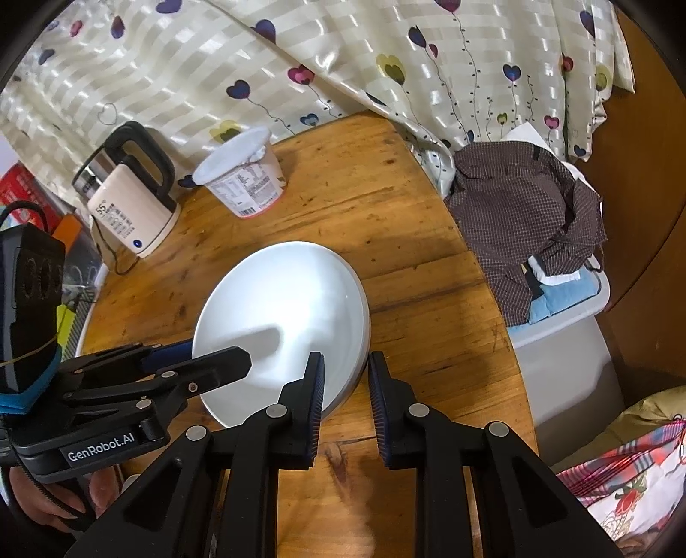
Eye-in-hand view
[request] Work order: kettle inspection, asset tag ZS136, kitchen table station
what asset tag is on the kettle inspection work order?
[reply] ZS136
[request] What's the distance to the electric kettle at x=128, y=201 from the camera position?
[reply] 34.1 cm
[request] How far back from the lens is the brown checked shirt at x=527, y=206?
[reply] 39.2 cm
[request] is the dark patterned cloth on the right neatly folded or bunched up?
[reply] It's bunched up in a loose heap.
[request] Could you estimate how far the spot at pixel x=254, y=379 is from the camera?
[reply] 16.4 cm
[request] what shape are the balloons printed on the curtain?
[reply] heart-shaped
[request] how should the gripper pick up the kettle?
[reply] Grasp it by the black handle and keep it upright in case there's water inside.
